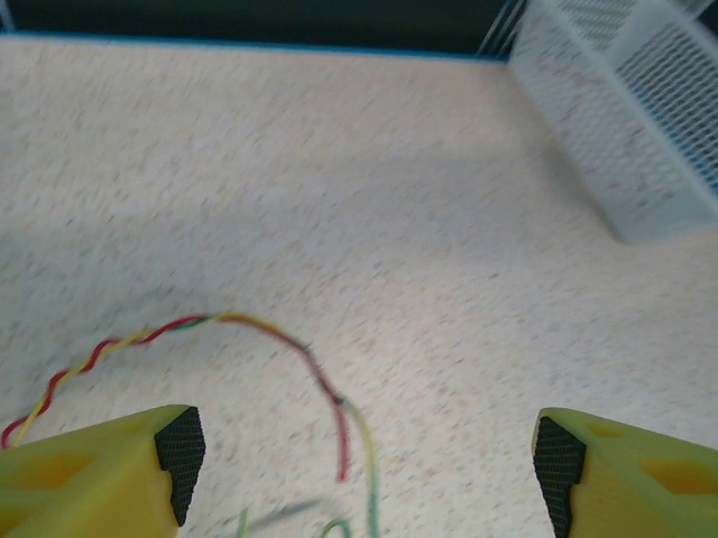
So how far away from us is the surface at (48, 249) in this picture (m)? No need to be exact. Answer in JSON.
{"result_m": 0.27}
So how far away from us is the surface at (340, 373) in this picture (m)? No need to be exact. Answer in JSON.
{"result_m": 0.29}
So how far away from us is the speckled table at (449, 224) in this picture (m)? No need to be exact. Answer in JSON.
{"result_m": 0.39}
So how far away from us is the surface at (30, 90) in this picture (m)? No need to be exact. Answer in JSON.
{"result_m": 0.32}
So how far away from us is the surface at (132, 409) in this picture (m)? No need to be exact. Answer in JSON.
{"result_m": 0.24}
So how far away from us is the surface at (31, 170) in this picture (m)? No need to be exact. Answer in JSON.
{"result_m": 0.29}
